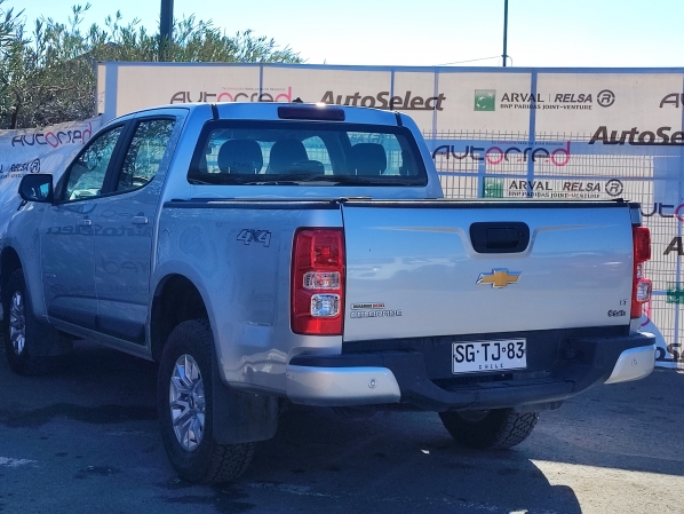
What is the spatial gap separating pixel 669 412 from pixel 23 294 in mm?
4997

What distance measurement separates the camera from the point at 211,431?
4967 mm

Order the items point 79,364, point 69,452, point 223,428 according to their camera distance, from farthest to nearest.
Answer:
point 79,364 → point 69,452 → point 223,428

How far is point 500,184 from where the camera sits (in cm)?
918

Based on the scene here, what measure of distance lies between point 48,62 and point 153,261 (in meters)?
7.21

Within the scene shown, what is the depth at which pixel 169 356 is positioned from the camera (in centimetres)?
537

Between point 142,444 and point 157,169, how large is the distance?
5.44ft

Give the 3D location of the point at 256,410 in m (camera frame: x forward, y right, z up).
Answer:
(4.89, -0.42, -0.75)

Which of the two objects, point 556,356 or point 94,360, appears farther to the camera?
point 94,360

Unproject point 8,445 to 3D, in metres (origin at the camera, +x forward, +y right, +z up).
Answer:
(5.93, -1.98, -1.12)

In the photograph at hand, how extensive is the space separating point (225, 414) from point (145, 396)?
2.67 m

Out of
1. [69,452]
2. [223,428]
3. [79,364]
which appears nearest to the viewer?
[223,428]

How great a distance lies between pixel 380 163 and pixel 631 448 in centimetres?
241

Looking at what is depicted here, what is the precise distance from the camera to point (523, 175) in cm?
915

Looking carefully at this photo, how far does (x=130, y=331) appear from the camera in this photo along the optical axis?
19.8 ft

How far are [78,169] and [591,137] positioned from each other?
4.62 m

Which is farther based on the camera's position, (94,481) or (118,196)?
(118,196)

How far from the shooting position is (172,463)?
5.33m

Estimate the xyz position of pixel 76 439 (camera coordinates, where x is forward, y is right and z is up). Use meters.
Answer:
(6.11, -1.63, -1.11)

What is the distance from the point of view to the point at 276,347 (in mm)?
4470

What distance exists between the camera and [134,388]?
7.59 metres

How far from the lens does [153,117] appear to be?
6.28m

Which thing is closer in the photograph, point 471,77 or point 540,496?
point 540,496
